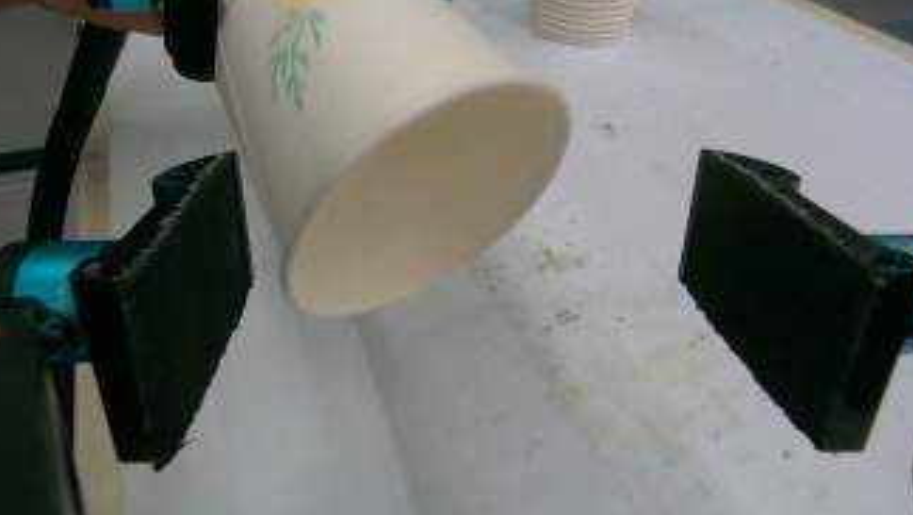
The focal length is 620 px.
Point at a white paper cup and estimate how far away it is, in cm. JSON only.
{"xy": [402, 131], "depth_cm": 11.2}
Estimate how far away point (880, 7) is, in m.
2.19
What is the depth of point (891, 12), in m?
2.15
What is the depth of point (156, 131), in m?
0.33
